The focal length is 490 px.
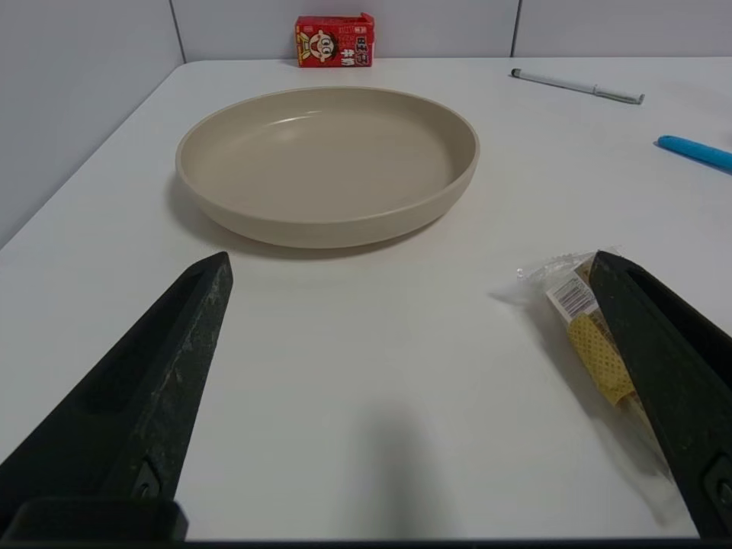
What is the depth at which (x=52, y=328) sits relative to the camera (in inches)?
10.48

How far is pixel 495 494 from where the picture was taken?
19.1cm

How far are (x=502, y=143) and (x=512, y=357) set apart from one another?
232 mm

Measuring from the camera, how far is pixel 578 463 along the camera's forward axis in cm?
19.8

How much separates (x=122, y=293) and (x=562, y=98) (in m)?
0.434

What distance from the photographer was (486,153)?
1.310 feet

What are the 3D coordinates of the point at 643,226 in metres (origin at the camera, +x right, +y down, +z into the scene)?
(0.181, -0.032, 0.318)

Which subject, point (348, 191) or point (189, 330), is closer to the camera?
point (189, 330)

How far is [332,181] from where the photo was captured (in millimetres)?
364

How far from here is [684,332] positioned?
9.2 centimetres

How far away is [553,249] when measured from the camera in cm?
30.1

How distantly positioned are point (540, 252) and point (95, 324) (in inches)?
10.24

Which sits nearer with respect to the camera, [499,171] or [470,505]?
[470,505]

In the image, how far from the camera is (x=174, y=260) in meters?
0.306

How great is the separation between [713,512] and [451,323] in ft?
0.588

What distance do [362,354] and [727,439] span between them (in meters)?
0.179

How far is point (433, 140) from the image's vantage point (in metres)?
0.397

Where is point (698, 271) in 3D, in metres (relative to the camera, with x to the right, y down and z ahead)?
(0.194, -0.002, 0.285)

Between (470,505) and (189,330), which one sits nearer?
(189,330)

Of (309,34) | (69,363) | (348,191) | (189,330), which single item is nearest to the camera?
(189,330)

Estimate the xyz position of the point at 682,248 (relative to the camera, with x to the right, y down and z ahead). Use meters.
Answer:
(0.195, -0.016, 0.300)

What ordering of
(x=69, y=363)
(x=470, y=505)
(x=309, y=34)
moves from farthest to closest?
(x=309, y=34) → (x=69, y=363) → (x=470, y=505)

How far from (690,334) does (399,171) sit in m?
0.295
